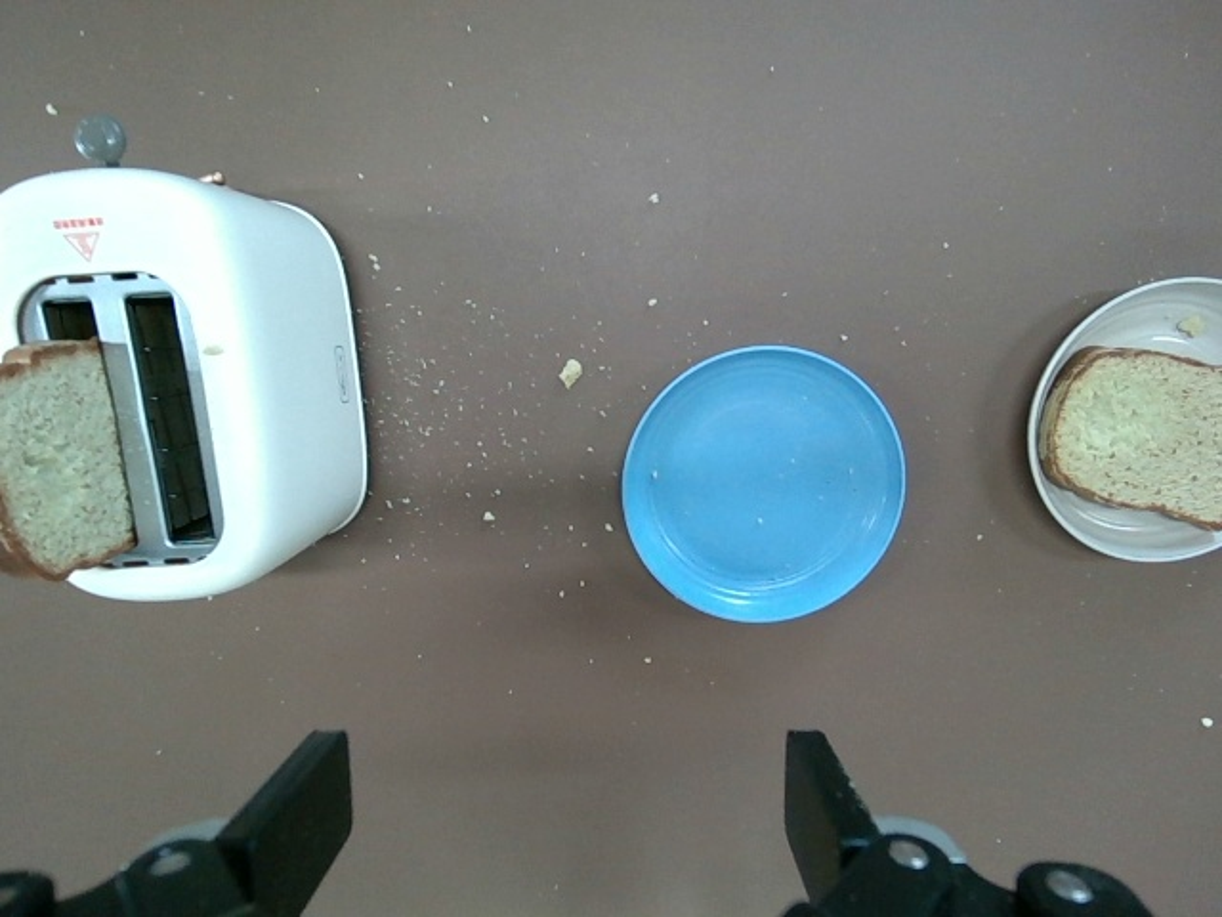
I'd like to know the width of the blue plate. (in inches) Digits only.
7.7

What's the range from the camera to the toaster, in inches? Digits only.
14.1

